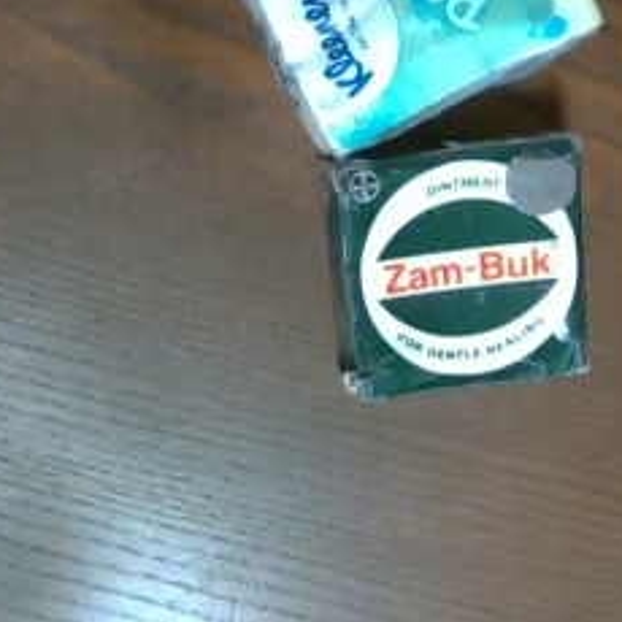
Query: What would you say the width of the green Zam-Buk box at (455,231) is, in millimeters?
Result: 63mm
Query: I'd like the distance from the camera to the green Zam-Buk box at (455,231). In millimeters, please.
Result: 222mm
